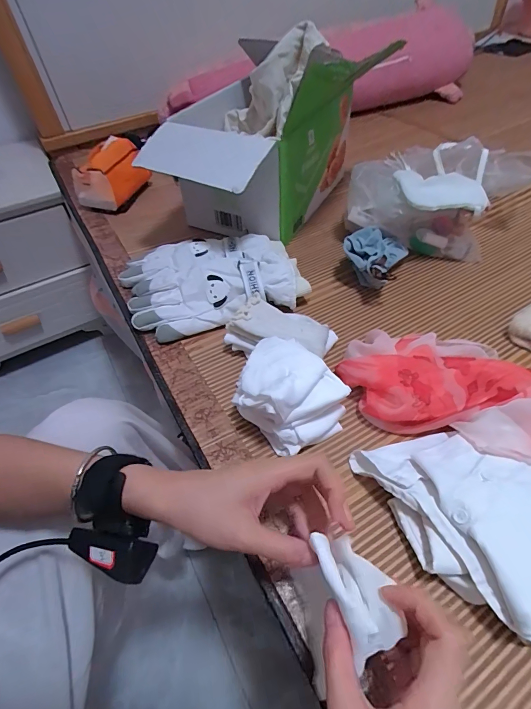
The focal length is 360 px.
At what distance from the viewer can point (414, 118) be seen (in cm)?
93.9

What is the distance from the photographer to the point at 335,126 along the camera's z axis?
0.651 metres

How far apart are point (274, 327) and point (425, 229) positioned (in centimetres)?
34.4

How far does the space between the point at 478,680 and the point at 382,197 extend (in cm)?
56.0

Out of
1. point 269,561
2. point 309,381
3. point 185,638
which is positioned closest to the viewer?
point 269,561

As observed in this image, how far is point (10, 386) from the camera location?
3.497ft

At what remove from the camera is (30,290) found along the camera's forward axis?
946 mm

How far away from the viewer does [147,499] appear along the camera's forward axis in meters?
0.263

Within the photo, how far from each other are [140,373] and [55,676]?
784mm

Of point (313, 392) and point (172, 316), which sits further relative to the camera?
point (172, 316)

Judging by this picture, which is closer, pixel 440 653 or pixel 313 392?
pixel 440 653

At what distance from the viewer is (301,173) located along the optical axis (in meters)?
0.595

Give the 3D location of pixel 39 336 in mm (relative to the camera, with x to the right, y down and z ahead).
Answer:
(-649, -52, 1031)

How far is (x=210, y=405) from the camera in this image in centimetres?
43.0

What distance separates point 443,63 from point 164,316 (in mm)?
1075

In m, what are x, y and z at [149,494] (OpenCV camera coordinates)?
(-0.085, 0.103, 0.264)

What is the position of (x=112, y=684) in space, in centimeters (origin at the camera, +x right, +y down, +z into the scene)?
(-26.1, 56.2, 61.4)

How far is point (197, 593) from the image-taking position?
698 mm

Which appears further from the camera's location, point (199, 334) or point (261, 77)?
point (261, 77)

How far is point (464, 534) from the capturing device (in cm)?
28.8

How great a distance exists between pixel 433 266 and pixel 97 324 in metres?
0.937

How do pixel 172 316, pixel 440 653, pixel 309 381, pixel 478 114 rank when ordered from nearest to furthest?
pixel 440 653
pixel 309 381
pixel 172 316
pixel 478 114

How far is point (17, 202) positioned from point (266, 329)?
2.428ft
